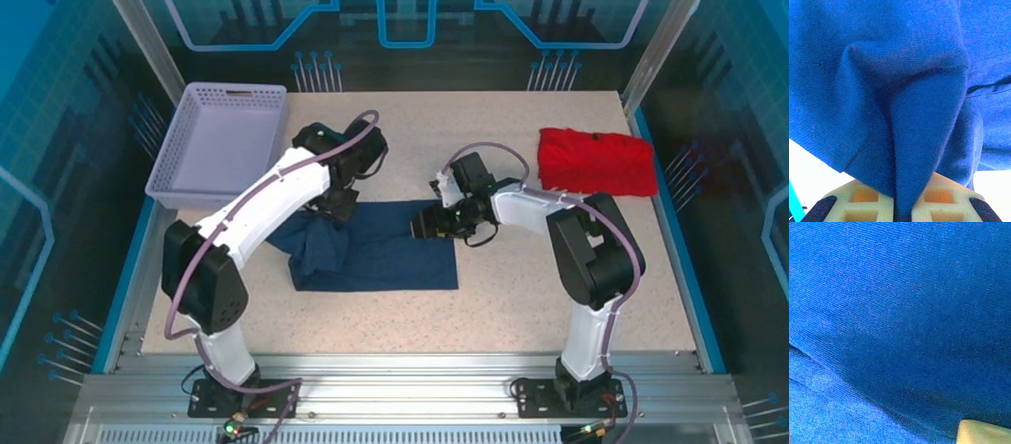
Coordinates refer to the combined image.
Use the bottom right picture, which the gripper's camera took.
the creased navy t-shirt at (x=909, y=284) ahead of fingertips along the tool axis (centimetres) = 3
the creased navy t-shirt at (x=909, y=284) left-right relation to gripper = right
